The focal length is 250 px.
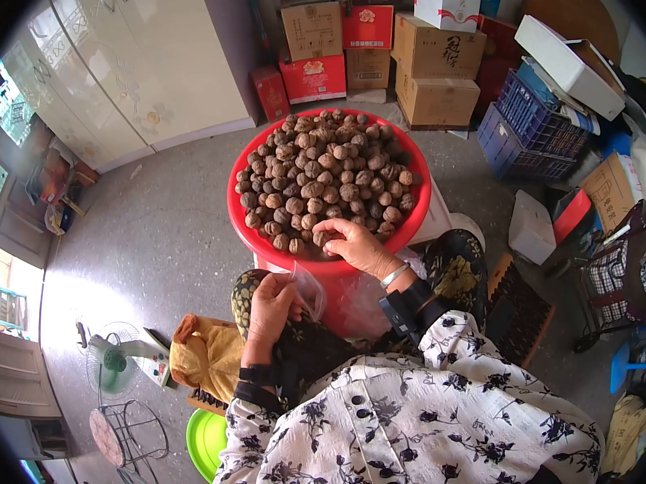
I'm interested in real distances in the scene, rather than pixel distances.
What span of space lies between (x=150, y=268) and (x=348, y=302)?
1.145 m

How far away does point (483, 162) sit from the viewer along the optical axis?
110.9 cm

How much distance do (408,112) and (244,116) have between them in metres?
0.917

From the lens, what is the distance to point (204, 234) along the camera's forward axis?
3.649 ft

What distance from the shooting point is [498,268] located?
0.593 m

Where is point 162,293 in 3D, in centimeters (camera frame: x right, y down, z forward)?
(-80.9, 25.4, 104.2)

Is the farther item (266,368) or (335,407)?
(266,368)

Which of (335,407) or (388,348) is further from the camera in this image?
(388,348)

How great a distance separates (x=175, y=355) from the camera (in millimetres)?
521

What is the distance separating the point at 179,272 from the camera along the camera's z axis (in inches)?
42.05

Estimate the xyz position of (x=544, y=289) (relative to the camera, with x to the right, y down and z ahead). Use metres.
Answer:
(1.036, 0.220, 0.804)

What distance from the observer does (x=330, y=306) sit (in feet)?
1.864

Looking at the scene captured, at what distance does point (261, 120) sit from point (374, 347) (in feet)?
4.732

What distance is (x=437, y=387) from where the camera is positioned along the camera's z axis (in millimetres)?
237

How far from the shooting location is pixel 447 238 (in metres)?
0.498

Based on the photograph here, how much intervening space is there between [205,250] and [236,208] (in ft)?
2.120

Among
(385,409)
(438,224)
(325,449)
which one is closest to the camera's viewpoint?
(325,449)

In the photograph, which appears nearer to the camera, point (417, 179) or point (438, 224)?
point (417, 179)

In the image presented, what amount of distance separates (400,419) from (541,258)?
3.550 ft

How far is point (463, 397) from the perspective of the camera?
213 millimetres

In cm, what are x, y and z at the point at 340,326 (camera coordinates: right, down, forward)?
(3.9, 19.1, 54.1)

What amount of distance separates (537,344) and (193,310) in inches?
51.89

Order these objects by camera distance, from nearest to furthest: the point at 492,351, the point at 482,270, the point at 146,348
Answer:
the point at 492,351, the point at 482,270, the point at 146,348
